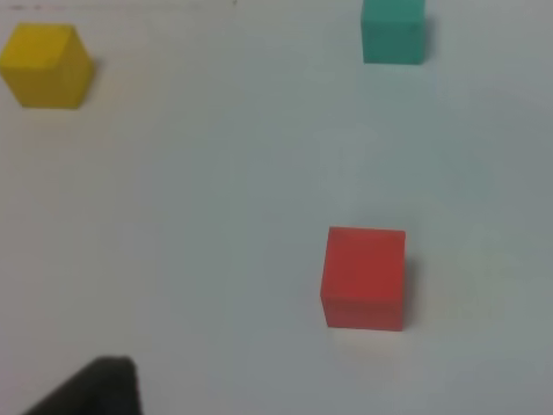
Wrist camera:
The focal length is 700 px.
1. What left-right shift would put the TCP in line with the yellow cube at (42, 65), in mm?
Left by 190 millimeters.
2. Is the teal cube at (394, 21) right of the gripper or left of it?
Right.
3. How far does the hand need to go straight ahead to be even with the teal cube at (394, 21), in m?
About 0.369 meters.
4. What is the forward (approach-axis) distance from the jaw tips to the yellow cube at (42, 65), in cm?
About 35.4 centimeters.
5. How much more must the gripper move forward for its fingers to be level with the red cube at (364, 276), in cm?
About 21.3 centimeters.
